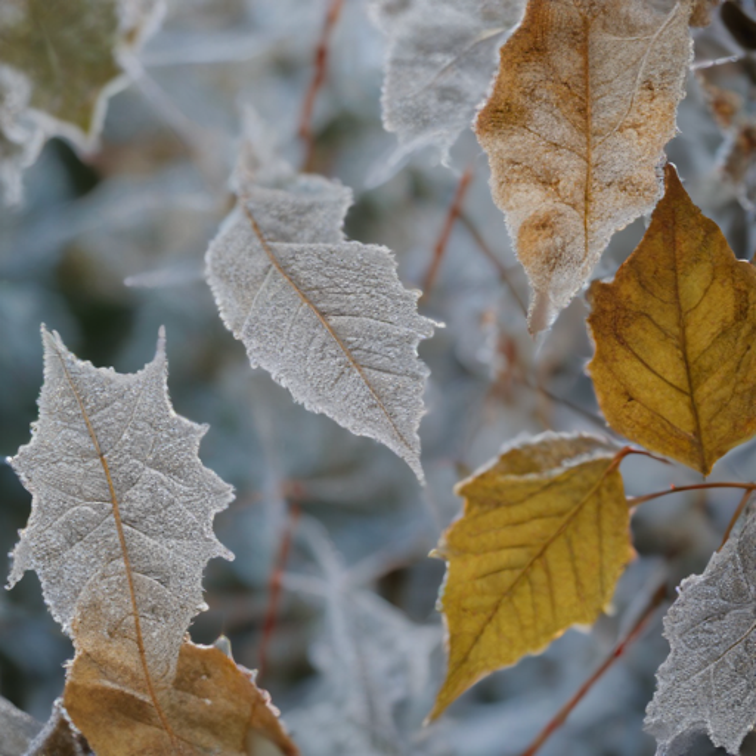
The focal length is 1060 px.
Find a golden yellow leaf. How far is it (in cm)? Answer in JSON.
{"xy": [532, 554], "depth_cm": 17.4}
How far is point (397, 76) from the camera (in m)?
0.185
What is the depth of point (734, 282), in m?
0.160
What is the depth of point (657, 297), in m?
0.162
